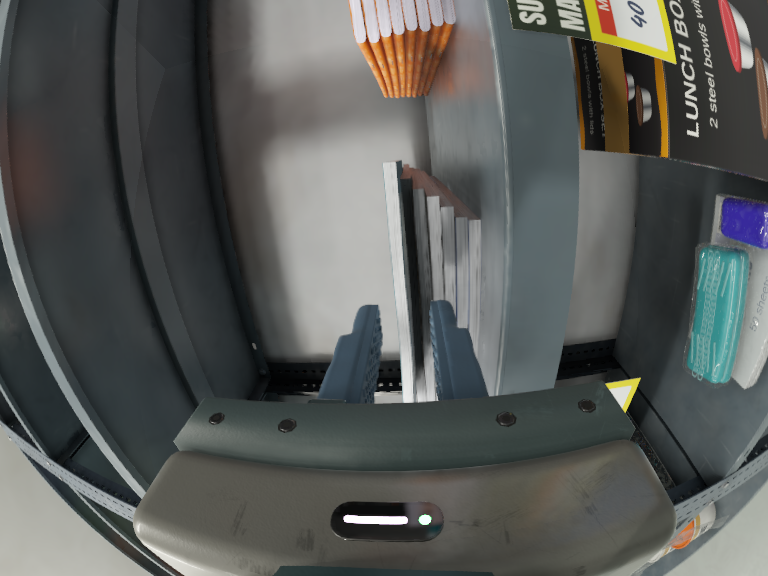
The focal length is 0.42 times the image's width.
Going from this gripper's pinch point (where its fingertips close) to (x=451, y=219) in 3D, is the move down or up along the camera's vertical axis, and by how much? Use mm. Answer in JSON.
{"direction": "up", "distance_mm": 51}

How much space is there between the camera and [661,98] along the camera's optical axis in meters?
0.130

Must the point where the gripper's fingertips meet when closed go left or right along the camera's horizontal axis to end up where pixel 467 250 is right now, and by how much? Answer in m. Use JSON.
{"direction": "right", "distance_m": 0.033}

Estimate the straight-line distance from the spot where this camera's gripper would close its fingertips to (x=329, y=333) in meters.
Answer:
0.455

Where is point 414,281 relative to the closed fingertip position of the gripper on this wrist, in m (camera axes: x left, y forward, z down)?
(-0.007, 0.025, -0.020)

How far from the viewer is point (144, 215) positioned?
32.3 cm

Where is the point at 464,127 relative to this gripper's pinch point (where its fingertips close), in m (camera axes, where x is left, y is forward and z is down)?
(-0.036, 0.005, -0.109)

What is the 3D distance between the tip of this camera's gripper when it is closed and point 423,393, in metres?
0.085

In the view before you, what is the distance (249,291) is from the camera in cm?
57.7

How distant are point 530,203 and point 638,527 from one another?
0.354 ft

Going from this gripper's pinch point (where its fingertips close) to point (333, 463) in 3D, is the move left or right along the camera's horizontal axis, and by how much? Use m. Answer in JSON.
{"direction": "left", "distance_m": 0.021}

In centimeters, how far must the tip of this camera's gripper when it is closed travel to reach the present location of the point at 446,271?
3.5

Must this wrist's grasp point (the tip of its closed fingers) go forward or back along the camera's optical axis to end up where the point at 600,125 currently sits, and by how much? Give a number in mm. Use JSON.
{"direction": "forward", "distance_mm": 52}

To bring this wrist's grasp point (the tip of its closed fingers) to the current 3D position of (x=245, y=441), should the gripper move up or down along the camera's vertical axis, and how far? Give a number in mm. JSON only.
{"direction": "down", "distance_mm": 20}

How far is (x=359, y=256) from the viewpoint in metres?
0.535

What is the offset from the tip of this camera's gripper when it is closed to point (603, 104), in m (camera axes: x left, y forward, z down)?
(-0.177, 0.038, -0.173)

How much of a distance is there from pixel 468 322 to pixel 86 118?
1.440 ft

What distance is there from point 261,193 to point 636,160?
0.667m

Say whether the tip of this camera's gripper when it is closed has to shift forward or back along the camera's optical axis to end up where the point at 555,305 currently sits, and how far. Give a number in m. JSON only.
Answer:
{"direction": "back", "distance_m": 0.037}

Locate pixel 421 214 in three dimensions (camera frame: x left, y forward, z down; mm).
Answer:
(-20, 167, -39)
